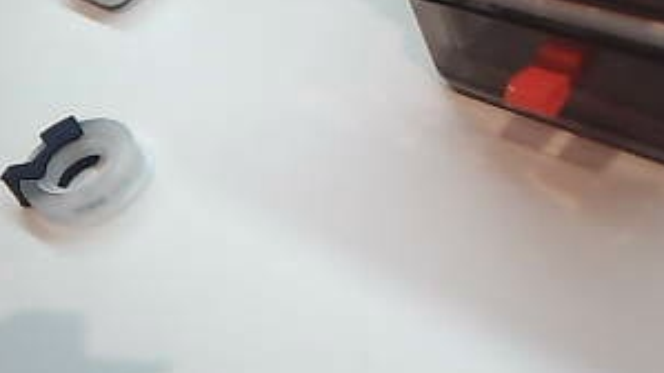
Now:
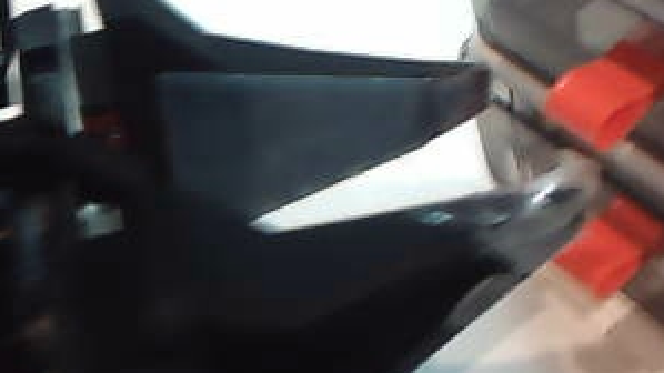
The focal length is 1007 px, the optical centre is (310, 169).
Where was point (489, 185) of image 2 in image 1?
[445, 85]
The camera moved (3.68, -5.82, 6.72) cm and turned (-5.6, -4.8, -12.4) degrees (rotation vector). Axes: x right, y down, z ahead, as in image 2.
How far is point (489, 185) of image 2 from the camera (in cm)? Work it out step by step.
In image 1: (445, 85)
Lens distortion: small
Without the rotation = (445, 85) rotated by (5.6, 4.8, 12.4) degrees = (560, 25)
Disparity in y = 25 - 185 = -160 px
Pixels from centre = 25 - 169 = -144 px
Depth = (focal length * move down - pixels from centre * move ahead) / disparity = (1007 * (-5.82) - (-144) * 6.72) / (-160) = (-5860.74 - (-967.68)) / (-160) = -4893.06 / (-160) = 30.6 cm
